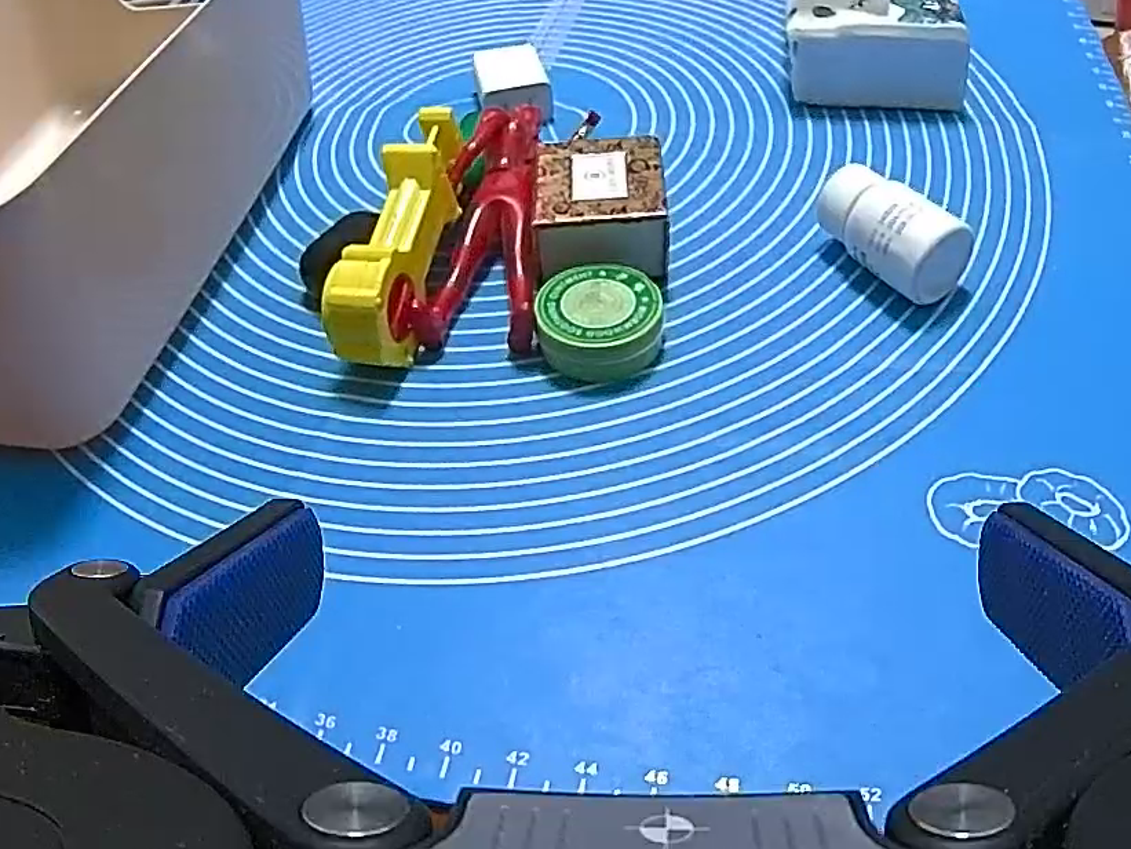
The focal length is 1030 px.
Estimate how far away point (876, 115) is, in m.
0.52
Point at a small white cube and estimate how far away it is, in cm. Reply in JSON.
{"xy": [511, 73], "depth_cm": 51.8}
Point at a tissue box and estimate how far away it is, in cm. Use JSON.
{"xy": [876, 10], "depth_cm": 49.9}
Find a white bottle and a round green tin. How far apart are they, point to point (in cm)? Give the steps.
White bottle: pixel (891, 230), depth ≈ 39.5 cm
Round green tin: pixel (601, 320), depth ≈ 37.7 cm
Difference across the image ≈ 11.7 cm
Depth difference = 39.5 - 37.7 = 1.8 cm
Distance = sqrt(difference across the image^2 + depth difference^2) = sqrt(11.7^2 + 1.8^2) = 11.8 cm
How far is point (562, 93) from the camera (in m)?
0.54
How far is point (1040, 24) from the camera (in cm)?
61.0
